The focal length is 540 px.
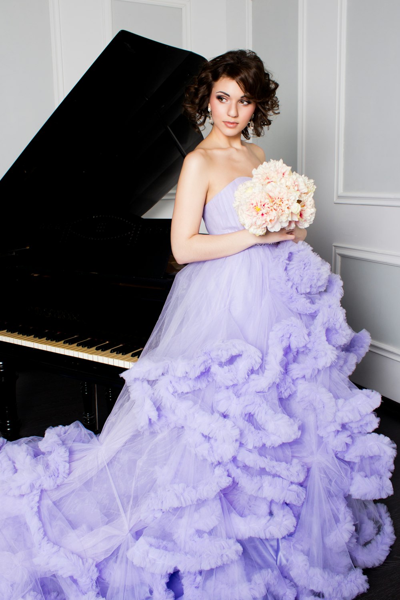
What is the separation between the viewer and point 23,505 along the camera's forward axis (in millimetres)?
1885

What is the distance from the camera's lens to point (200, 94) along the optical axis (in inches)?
87.7

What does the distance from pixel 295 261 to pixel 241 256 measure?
21 centimetres

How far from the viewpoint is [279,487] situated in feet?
5.91

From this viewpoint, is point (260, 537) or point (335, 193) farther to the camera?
point (335, 193)

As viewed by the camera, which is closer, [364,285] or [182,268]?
[182,268]

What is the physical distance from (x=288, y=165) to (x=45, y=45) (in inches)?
91.6

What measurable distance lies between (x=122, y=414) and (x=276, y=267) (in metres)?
0.81

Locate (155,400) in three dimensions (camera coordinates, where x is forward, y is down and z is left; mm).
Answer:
(1908, 356, 158)

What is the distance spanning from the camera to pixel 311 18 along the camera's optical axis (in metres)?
4.05

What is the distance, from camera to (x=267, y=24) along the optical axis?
189 inches

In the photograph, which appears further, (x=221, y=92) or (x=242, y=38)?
(x=242, y=38)

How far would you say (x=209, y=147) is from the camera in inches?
88.1

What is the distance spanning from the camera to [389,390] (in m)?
3.65

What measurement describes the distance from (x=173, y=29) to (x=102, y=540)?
15.4 feet

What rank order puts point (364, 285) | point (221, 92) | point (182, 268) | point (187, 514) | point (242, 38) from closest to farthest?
point (187, 514) < point (221, 92) < point (182, 268) < point (364, 285) < point (242, 38)

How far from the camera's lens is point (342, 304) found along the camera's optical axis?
398cm

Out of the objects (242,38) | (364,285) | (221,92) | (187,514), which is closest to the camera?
(187,514)

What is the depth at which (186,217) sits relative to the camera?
2.09 metres

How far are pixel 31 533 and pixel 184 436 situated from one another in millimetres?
617

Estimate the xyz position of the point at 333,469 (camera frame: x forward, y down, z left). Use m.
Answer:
(1.90, 0.60, -0.47)

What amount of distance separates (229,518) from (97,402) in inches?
88.5

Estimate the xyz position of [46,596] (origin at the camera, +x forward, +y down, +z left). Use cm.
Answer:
(182, 100, 52)
